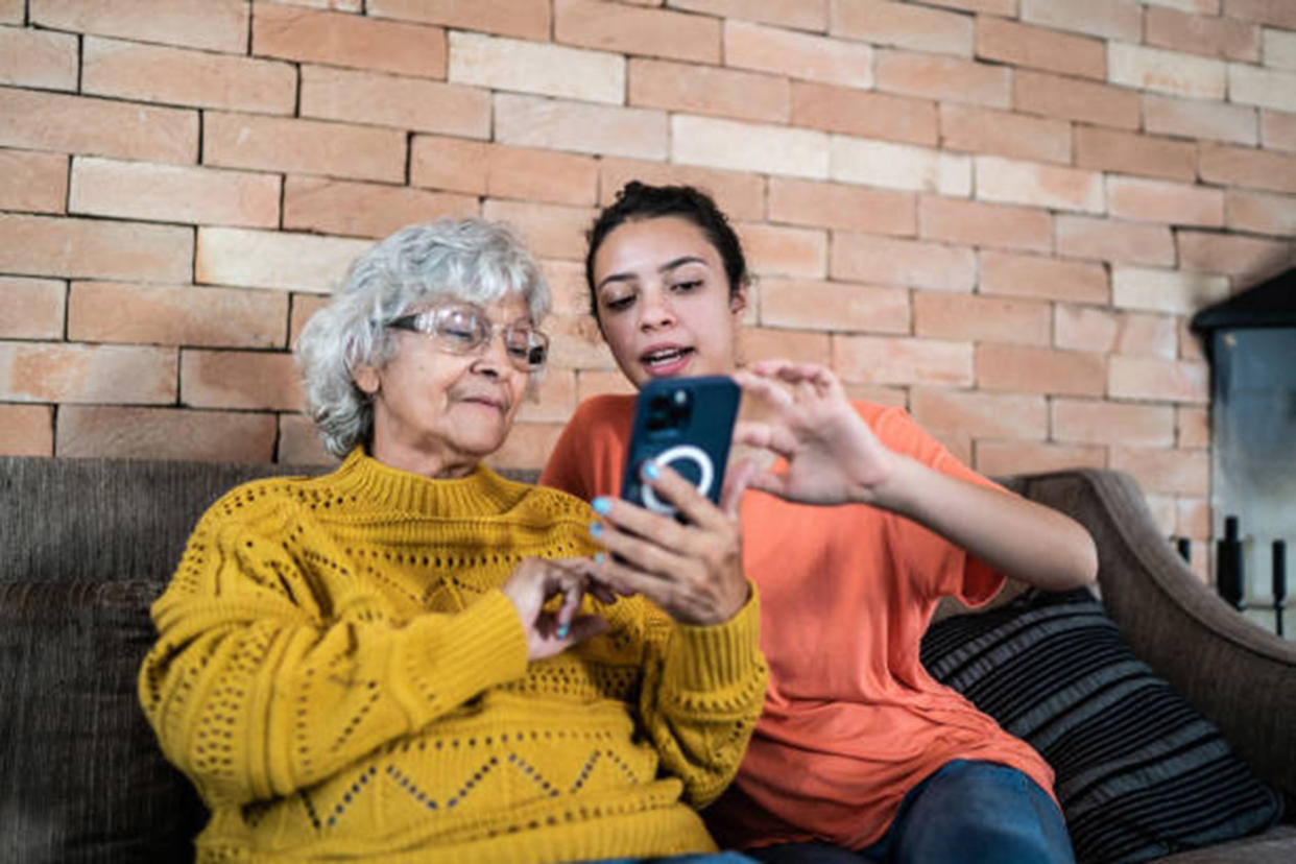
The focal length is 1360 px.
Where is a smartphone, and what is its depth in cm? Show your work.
Pixel: (681, 435)
Edges: (641, 505), (717, 376)
Span in the image = sqrt((717 - 641)**2 + (505 - 376)**2) = 150 px
Actual span ~ 10.5 cm
Depth = focal length * actual span / span in the image = 1360 * 10.5 / 150 = 95.2 cm
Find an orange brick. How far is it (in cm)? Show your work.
Pixel: (165, 434)
Edges: (58, 432), (273, 436)
Span in the image = sqrt((273 - 58)**2 + (436 - 432)**2) = 215 px
Actual span ~ 24.5 cm
Depth = focal length * actual span / span in the image = 1360 * 24.5 / 215 = 155.0 cm
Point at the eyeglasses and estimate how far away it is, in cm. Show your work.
Pixel: (478, 334)
Edges: (391, 321), (548, 350)
Span in the image = sqrt((548 - 391)**2 + (350 - 321)**2) = 160 px
Actual span ~ 13.9 cm
Depth = focal length * actual span / span in the image = 1360 * 13.9 / 160 = 118.2 cm
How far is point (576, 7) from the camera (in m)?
1.748
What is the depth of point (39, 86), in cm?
152.4
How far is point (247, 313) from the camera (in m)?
1.600
